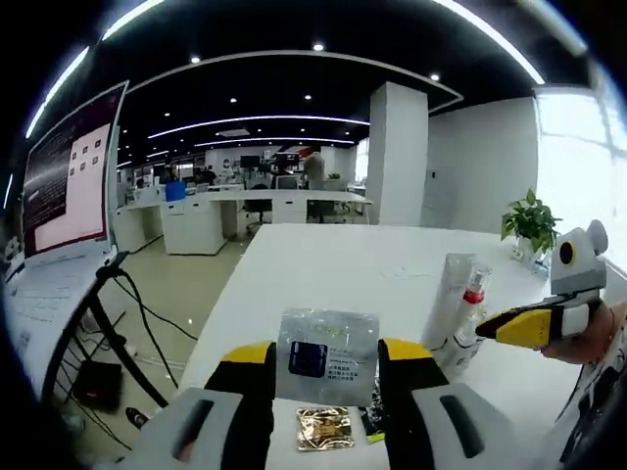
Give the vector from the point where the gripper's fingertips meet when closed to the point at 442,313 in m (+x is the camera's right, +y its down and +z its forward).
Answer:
(0.161, 0.037, 0.108)

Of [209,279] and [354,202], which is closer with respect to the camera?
[209,279]

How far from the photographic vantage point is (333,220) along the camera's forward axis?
10.323ft

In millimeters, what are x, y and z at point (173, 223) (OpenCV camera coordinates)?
(-1865, -304, 2097)

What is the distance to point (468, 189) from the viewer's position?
225.1 centimetres

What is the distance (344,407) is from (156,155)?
639.5 centimetres

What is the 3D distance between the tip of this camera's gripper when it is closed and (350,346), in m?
0.029

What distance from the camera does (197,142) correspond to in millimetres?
4061

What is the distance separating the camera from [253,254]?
0.654 m

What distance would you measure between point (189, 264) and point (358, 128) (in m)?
4.643

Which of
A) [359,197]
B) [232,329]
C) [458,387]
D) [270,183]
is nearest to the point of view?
[458,387]

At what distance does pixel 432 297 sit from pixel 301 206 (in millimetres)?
1965

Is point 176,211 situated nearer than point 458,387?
No

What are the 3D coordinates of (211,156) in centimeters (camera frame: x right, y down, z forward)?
(-281.0, -231.2, 430.0)

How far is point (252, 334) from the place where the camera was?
12.54 inches

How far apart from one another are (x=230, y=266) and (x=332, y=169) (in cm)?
349.1

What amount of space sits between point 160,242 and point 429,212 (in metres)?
4.530

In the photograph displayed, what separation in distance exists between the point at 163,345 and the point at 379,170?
2.947 meters

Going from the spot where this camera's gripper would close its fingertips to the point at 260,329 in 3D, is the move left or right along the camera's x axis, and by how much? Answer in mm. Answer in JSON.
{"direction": "left", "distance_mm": 107}

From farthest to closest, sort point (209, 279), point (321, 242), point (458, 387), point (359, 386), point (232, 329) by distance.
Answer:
point (209, 279) → point (321, 242) → point (232, 329) → point (359, 386) → point (458, 387)

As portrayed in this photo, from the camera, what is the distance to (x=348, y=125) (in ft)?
14.540

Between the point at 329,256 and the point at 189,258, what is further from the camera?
the point at 189,258

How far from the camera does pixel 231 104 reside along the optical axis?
311.9cm

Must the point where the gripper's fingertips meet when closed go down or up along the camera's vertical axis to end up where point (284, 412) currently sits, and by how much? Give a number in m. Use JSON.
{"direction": "down", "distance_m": 0.149}

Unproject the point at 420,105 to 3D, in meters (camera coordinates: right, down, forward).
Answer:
(1.353, -1.970, 2.119)

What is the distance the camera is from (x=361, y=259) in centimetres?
65.4

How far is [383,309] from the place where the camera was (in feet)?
1.330
